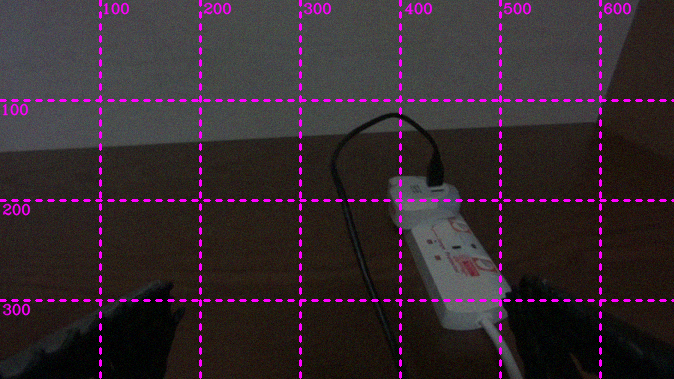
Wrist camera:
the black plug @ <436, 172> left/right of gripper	right
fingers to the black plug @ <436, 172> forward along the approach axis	25 centimeters
